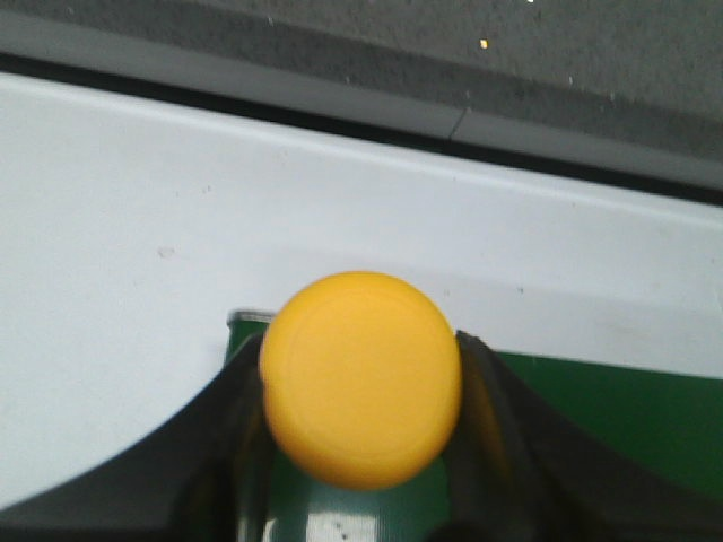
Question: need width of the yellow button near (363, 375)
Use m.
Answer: 0.037 metres wide.

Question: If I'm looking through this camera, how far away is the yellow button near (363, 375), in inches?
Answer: Roughly 4.0 inches from the viewpoint.

